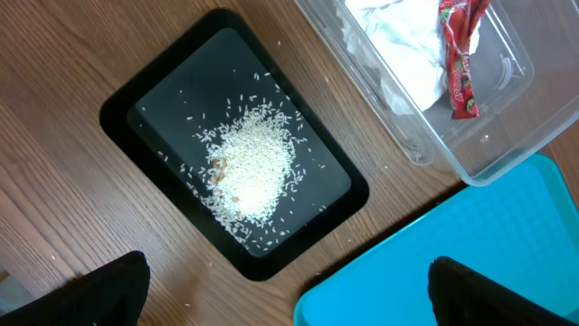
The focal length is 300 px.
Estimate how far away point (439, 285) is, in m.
0.09
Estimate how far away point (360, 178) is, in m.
0.38
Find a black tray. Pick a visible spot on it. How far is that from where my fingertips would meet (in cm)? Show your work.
Where the fingertips would meet: at (288, 268), depth ≈ 9.5 cm
Black tray: at (197, 77), depth ≈ 34.2 cm
Ahead = object depth - fingertip depth = 34.2 - 9.5 = 24.7 cm
Right of the fingertips ≈ -10.9 cm
Down from the fingertips ≈ -13.5 cm
Straight-line distance = √(ahead² + right² + down²) = √(24.7² + (-10.9)² + (-13.5)²) = 30.2 cm
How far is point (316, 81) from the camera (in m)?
0.35
